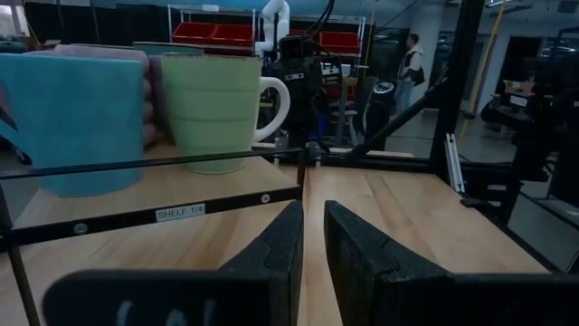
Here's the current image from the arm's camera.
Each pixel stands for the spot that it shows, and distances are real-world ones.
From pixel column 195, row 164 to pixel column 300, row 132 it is 0.496 metres.
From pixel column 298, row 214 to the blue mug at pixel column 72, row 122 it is 0.186 metres.
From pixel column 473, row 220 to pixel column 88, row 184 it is 0.580 metres.
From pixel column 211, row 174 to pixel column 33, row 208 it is 0.125 metres.
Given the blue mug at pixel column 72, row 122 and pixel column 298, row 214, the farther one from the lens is the blue mug at pixel column 72, row 122.
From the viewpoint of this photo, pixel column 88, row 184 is 0.213 metres away.
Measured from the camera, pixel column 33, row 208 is 0.196 metres away.
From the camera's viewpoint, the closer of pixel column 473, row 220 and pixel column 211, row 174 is pixel column 211, row 174.
